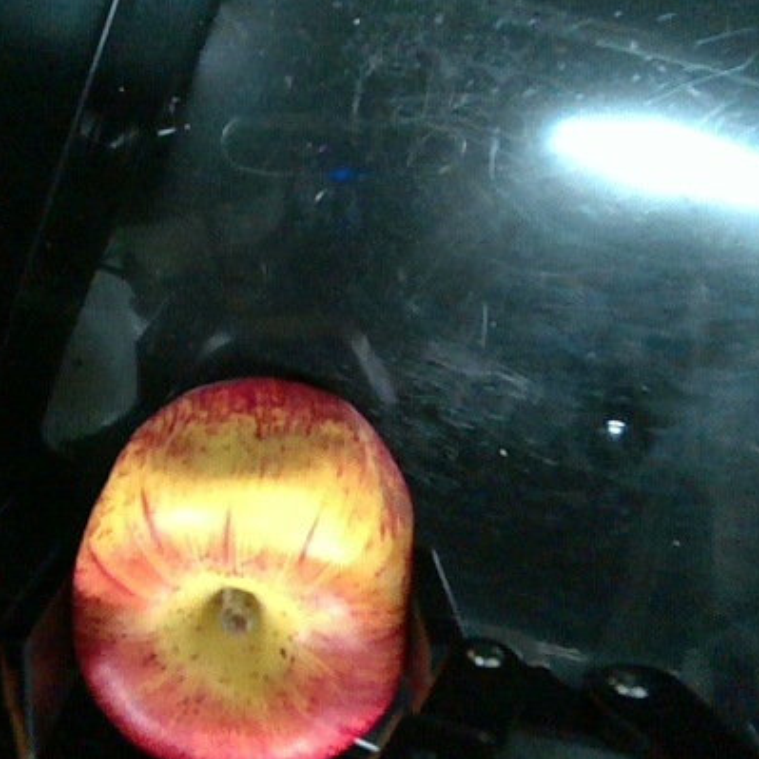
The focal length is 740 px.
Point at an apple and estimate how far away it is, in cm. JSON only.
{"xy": [244, 569], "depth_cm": 12.3}
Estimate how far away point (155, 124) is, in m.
0.169
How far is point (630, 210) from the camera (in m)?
0.164
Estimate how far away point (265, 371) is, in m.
0.180
